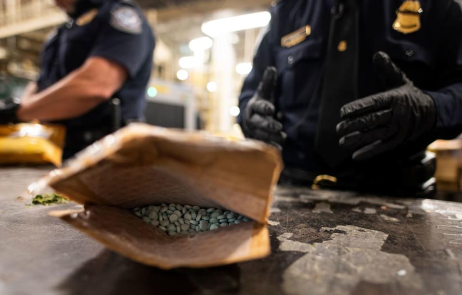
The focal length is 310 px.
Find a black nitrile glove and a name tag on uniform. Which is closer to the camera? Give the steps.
Black nitrile glove: at (386, 114), depth ≈ 42.1 cm
Name tag on uniform: at (296, 36), depth ≈ 59.8 cm
Depths: 42.1 < 59.8
Closer to the camera: black nitrile glove
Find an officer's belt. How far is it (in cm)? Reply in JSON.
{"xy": [373, 182], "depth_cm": 53.9}
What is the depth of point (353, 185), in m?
0.554
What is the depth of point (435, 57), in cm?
49.5
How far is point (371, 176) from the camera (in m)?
0.540
